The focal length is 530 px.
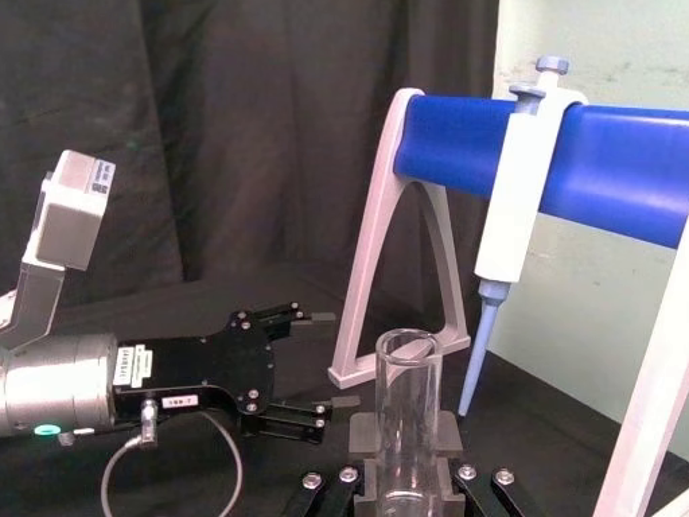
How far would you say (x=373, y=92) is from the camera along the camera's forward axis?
80.2 centimetres

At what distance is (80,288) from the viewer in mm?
714

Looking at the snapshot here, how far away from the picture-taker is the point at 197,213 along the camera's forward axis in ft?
2.49

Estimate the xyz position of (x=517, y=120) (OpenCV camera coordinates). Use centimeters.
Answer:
(10.4, -8.3, 31.3)

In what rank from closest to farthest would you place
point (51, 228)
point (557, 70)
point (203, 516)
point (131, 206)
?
point (51, 228) → point (557, 70) → point (203, 516) → point (131, 206)

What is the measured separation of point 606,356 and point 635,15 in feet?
1.58

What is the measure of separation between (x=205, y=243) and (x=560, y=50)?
0.59 metres

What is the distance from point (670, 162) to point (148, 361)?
32.1 centimetres

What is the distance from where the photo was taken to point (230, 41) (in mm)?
703

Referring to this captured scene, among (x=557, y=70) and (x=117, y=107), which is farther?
(x=117, y=107)

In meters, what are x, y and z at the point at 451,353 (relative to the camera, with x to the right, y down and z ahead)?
(0.118, 0.105, 0.581)

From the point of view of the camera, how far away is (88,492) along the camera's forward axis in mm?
396

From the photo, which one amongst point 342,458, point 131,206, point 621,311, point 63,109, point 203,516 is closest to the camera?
point 203,516

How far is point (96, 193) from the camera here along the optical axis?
243mm

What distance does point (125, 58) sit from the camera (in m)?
0.65

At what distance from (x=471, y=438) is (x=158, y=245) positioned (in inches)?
19.63

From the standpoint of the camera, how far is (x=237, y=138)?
75.0 cm

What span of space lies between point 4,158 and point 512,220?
58.3cm

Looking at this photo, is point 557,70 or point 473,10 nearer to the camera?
point 557,70

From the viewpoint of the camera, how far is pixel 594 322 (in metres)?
0.80

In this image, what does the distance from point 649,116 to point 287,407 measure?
269 millimetres

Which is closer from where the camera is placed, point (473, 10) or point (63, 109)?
point (63, 109)

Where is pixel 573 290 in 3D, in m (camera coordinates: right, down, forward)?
(0.362, 0.050, 0.822)
